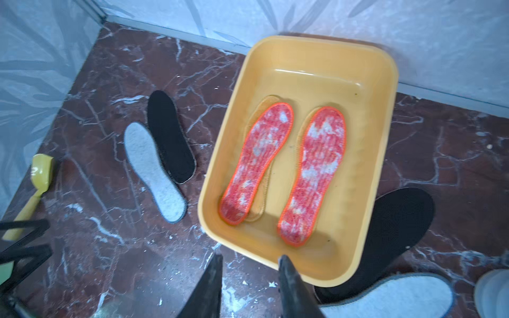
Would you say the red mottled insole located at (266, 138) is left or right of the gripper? right
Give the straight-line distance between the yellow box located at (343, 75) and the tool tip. 365 millimetres
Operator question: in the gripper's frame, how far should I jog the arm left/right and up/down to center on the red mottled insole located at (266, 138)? 31 millimetres right; 32 millimetres down
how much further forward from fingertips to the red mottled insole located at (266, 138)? 265 millimetres
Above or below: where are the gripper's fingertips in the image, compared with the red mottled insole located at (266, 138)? below
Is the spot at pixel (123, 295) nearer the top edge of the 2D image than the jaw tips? no
